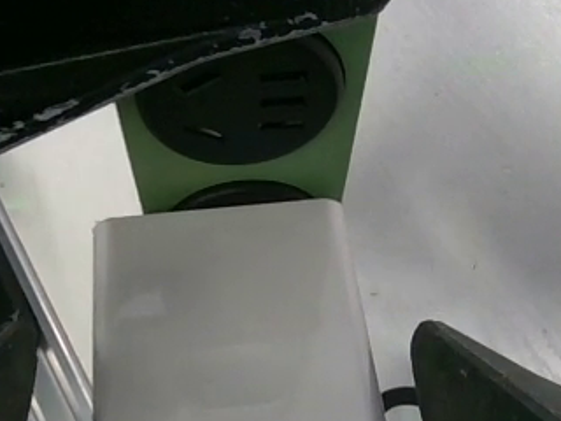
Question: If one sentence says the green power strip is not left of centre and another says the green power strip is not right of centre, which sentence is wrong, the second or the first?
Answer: the first

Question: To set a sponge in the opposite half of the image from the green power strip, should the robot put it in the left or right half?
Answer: right

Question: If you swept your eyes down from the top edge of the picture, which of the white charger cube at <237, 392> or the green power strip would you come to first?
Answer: the green power strip

